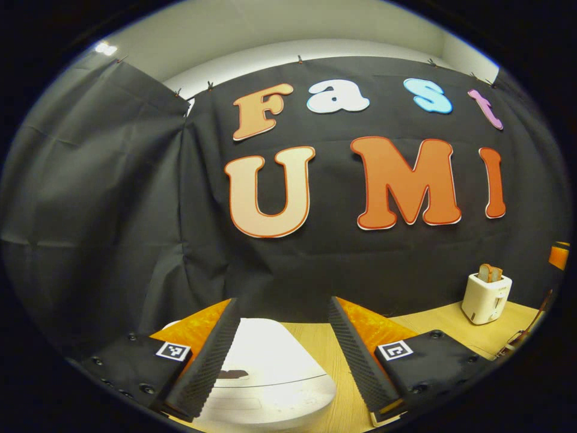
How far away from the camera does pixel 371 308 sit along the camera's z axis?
0.572 meters

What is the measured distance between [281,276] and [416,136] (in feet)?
2.355

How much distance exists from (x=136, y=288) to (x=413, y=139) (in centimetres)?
113.4

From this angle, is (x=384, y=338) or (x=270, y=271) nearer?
(x=384, y=338)

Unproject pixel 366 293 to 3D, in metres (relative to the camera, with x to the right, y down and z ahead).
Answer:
(0.265, 0.295, 0.565)

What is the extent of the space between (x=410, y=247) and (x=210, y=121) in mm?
1075

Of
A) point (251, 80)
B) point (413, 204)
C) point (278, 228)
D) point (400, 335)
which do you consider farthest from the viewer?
point (251, 80)

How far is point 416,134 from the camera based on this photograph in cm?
48.7

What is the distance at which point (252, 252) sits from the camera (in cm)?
66.3

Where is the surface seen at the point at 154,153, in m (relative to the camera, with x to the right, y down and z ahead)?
(-0.606, -0.332, 0.677)

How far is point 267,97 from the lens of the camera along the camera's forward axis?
71.7 cm

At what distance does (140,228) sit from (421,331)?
1100mm

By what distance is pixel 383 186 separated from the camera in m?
0.506

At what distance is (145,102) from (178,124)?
0.272m

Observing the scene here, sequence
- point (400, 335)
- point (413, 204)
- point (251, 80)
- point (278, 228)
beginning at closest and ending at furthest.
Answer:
point (400, 335)
point (413, 204)
point (278, 228)
point (251, 80)

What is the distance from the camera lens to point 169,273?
625 mm

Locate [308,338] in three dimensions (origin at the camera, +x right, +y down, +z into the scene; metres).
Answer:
(0.074, 0.484, 0.542)

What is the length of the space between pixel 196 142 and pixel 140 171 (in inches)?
13.56

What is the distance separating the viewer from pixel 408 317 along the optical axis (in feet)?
1.708

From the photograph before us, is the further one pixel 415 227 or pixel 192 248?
pixel 192 248

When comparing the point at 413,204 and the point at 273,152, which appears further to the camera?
the point at 273,152

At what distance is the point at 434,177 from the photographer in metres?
0.448

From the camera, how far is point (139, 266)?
1.758 feet
